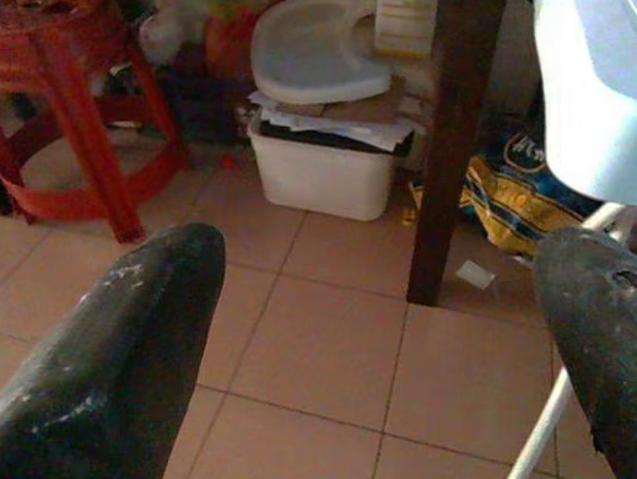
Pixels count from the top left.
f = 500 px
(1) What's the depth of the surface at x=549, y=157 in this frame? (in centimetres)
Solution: 23cm
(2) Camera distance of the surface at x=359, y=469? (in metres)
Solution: 0.79m
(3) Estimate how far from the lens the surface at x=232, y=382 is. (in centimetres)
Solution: 89cm
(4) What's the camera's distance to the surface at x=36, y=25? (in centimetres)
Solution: 87cm
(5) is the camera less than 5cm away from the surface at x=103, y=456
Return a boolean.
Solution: false
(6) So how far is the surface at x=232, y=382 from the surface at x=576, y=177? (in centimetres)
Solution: 78cm
